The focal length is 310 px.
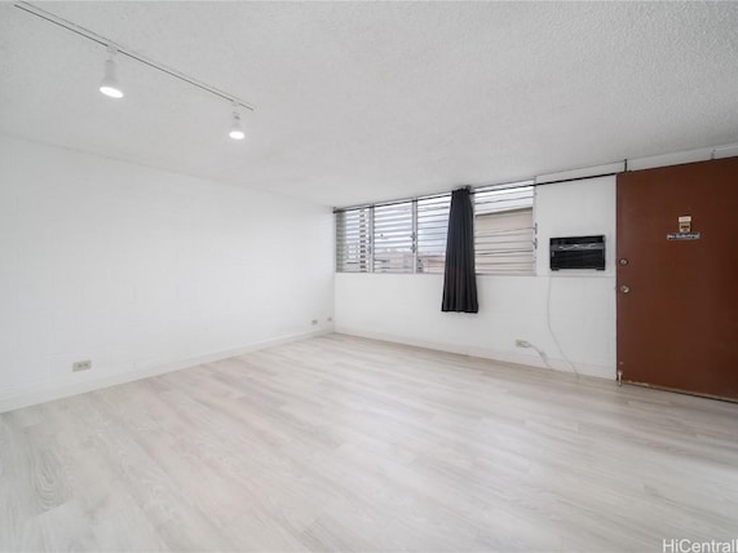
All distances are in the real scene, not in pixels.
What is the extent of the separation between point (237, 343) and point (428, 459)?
323 cm

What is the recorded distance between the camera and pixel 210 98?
2.07 metres

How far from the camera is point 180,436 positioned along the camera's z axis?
2.23 meters

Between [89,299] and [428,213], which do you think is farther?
[428,213]

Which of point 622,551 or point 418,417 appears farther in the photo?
point 418,417

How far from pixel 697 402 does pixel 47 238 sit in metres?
6.25

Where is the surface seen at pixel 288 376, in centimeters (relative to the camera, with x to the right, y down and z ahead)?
(-93, 115, 348)

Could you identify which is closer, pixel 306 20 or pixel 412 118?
pixel 306 20

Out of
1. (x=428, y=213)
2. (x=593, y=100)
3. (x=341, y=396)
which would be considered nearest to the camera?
(x=593, y=100)

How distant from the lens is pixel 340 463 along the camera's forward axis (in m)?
1.96

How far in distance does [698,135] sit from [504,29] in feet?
8.41

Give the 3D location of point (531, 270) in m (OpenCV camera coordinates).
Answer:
(2.09, -0.07, 4.09)

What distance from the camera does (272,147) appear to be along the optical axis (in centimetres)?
293

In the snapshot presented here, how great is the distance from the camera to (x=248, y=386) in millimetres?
3161

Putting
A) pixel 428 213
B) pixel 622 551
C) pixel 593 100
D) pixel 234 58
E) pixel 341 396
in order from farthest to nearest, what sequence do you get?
pixel 428 213, pixel 341 396, pixel 593 100, pixel 234 58, pixel 622 551

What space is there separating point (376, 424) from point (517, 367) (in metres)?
2.33

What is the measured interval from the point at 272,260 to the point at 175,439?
3000 millimetres

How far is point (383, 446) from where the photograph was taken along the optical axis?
217 cm

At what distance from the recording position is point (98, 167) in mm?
3037

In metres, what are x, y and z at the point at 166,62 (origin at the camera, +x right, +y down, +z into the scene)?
(-1.16, -1.22, 1.70)

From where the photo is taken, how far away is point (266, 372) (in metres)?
3.59

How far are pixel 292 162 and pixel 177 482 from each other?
2945 mm

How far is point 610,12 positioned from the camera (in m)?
1.44
